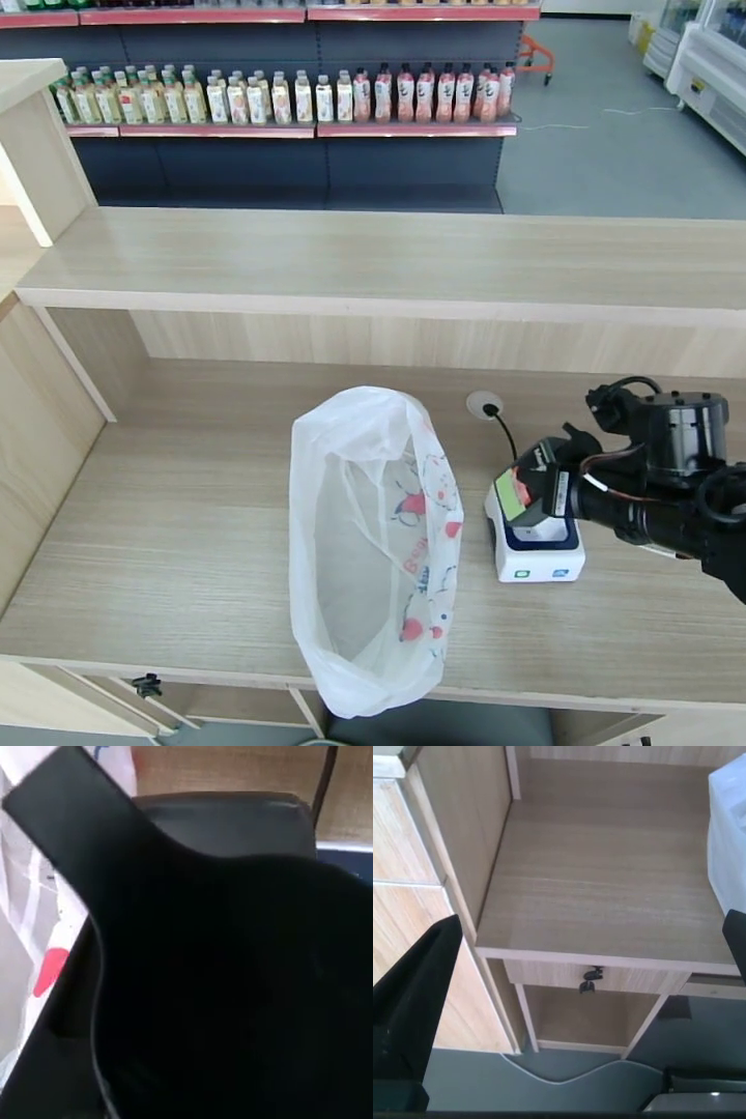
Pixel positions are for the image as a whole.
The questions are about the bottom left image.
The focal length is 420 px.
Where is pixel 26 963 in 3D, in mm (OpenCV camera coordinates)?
(-116, 22, 296)

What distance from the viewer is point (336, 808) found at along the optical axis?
0.239 m

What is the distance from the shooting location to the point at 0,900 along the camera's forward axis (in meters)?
0.304

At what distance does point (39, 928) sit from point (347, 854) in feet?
0.687

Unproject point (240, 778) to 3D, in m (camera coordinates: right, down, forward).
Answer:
(0.032, -0.093, 0.258)

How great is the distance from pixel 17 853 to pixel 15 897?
0.108 ft

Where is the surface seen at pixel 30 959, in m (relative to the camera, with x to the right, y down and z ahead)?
(-0.113, 0.019, 0.295)

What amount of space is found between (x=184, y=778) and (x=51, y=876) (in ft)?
0.374

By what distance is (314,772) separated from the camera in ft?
0.798

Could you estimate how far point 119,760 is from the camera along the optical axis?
233 mm

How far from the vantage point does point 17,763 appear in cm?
17.3

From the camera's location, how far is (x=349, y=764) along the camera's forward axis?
0.238 metres

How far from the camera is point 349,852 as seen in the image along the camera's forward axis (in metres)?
0.171

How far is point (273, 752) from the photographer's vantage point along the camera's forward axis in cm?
25.2

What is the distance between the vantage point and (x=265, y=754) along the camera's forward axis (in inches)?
10.01
